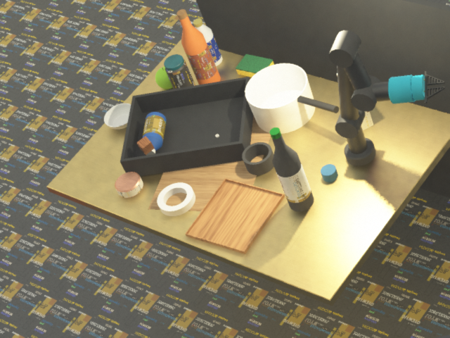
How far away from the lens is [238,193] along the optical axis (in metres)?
4.010

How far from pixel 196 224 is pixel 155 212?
16.0 cm

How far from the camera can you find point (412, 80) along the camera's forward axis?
3.620m

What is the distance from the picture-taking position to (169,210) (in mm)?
4017

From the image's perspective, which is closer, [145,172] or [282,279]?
[282,279]

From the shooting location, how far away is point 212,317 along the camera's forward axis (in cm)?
451.4

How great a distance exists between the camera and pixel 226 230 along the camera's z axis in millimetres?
3919

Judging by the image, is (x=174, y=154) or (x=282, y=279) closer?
(x=282, y=279)

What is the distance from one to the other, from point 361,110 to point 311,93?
457 mm

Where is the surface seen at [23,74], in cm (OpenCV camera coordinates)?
(-87.7, -40.9, 577.5)

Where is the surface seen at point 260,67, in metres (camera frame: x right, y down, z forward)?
(0.116, -0.330, 4.340)

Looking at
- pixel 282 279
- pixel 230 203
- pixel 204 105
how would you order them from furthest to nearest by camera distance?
pixel 204 105
pixel 230 203
pixel 282 279

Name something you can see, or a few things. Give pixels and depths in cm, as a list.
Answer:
- pot [283, 98]: 424.3 cm

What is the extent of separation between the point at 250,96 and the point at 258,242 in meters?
0.552

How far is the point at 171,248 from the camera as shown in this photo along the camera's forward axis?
479.7 cm

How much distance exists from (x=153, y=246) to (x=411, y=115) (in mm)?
1236

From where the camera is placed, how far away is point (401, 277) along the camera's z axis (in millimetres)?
4393

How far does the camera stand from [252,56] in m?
4.391
